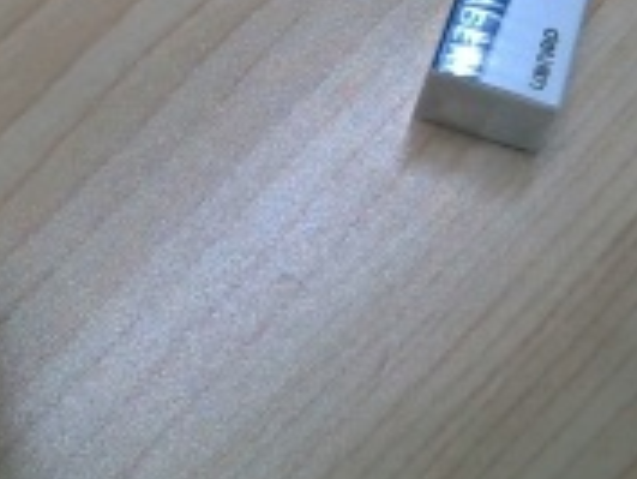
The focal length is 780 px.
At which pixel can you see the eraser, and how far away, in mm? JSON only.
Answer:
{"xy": [516, 1], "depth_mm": 109}

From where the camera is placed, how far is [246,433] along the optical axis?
0.093m

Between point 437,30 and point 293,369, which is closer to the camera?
point 293,369

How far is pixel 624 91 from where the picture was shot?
4.64 inches

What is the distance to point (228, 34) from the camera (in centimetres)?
11.7

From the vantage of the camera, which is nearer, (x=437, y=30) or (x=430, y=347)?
(x=430, y=347)

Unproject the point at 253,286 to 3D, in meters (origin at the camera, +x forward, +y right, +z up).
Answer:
(0.101, -0.009, -0.006)

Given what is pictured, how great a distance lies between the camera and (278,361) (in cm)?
9.7

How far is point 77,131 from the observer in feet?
0.357

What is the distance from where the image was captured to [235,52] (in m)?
0.116

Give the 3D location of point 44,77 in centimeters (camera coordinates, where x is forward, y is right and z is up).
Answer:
(11.2, -4.0, 2.4)

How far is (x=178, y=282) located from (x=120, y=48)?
38 millimetres

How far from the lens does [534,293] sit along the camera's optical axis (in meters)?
0.104

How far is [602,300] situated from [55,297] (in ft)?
0.233

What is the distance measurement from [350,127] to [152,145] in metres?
0.028

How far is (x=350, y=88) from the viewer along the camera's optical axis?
0.377ft

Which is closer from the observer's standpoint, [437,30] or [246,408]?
[246,408]

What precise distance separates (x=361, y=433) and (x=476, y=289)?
0.025m
